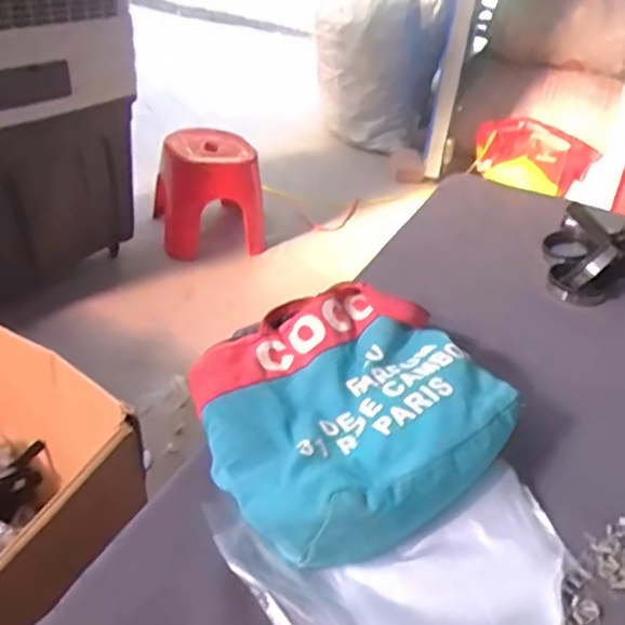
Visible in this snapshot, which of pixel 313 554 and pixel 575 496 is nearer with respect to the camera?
pixel 313 554

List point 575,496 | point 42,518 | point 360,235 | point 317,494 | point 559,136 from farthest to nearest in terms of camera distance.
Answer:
1. point 559,136
2. point 360,235
3. point 42,518
4. point 575,496
5. point 317,494

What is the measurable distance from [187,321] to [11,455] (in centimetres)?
68.3

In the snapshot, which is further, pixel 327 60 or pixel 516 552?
pixel 327 60

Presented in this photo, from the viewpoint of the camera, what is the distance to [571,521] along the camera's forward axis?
0.47 meters

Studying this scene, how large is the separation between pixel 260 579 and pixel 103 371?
114.5cm

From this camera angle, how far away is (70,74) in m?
1.26

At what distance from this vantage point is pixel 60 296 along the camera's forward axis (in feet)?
4.60

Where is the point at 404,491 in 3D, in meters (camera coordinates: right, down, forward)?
(0.061, 0.119, 0.411)

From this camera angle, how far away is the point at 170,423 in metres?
1.23

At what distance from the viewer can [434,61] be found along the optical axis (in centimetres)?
251.0

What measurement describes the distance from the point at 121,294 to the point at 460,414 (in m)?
1.16

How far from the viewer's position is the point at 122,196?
167.6 cm

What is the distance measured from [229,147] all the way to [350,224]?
0.41m

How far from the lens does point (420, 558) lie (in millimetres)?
435

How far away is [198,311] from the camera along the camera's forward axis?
1.52m

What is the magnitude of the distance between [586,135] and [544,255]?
1760mm

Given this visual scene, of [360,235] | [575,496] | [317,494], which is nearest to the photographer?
[317,494]

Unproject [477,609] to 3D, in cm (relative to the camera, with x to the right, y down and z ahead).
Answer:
(11.0, 19.8, 41.1)

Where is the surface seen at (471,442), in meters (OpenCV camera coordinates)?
(0.116, 0.095, 0.450)

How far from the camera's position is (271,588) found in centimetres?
40.2

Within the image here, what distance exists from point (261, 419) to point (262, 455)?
0.03 m
